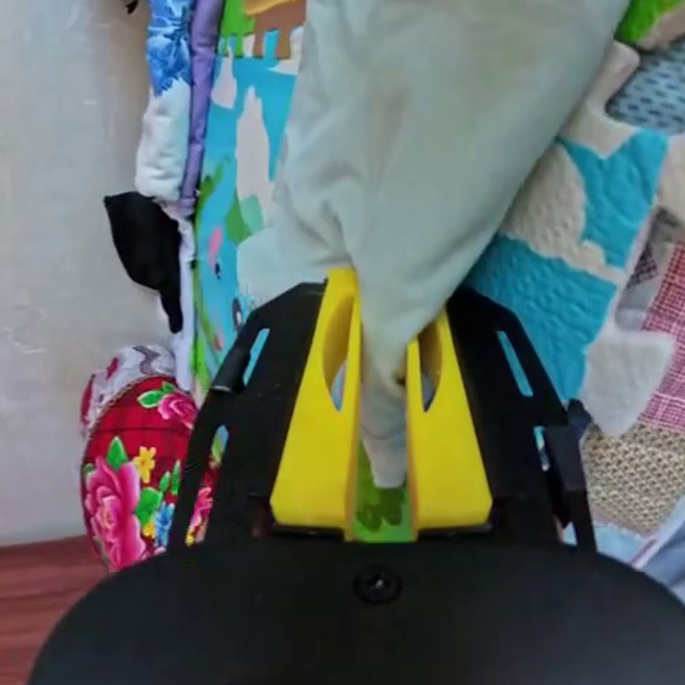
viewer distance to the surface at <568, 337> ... 153 mm
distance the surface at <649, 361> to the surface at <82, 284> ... 1301 mm
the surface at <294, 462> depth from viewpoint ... 75 mm
